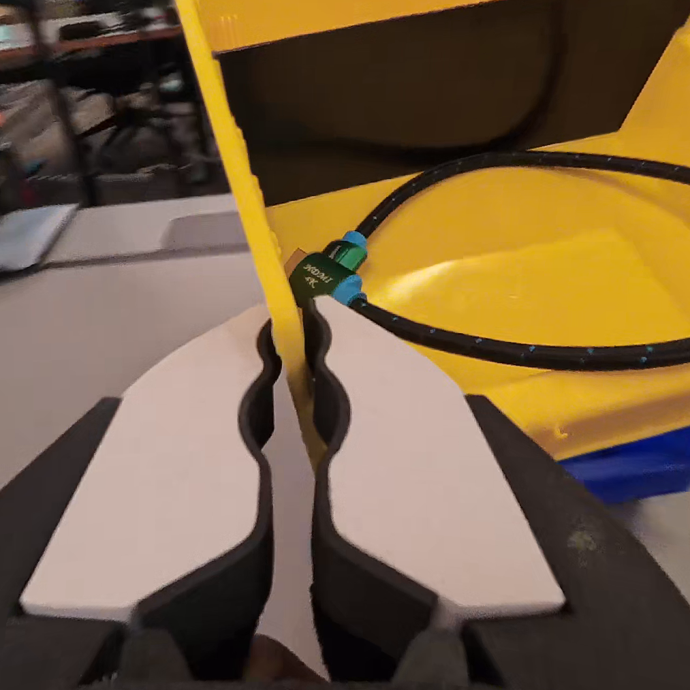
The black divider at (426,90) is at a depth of 0.225 meters.
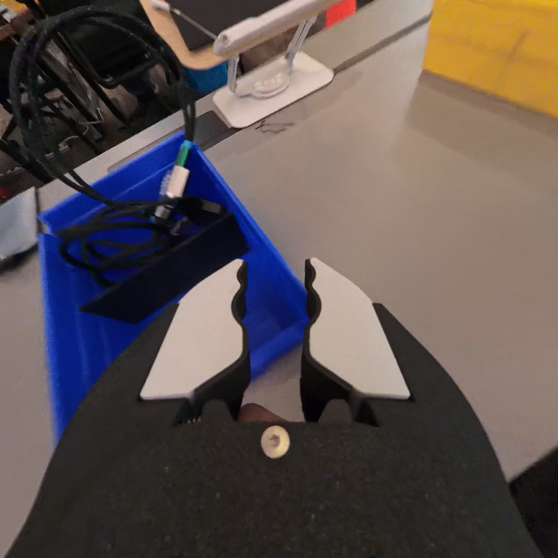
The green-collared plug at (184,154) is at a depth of 0.276 meters.
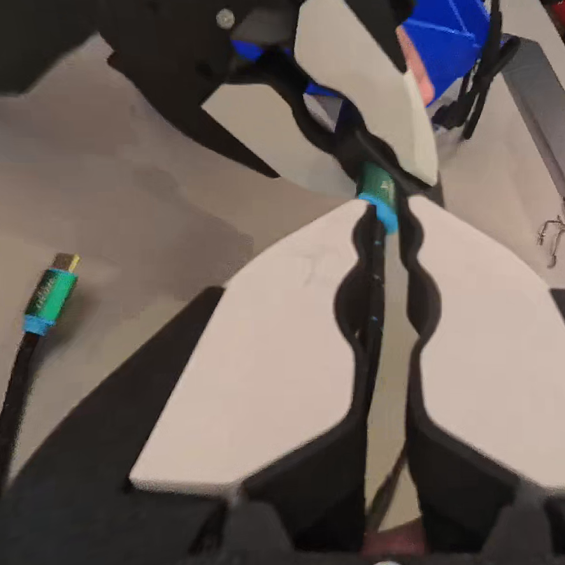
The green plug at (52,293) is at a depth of 0.295 meters.
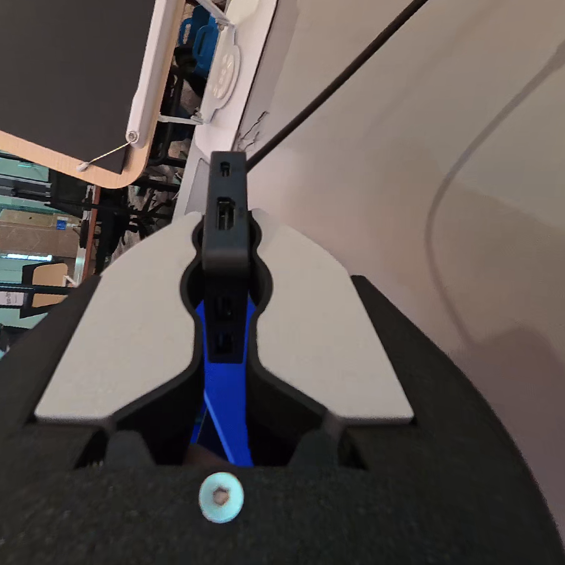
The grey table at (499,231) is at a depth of 0.200 meters.
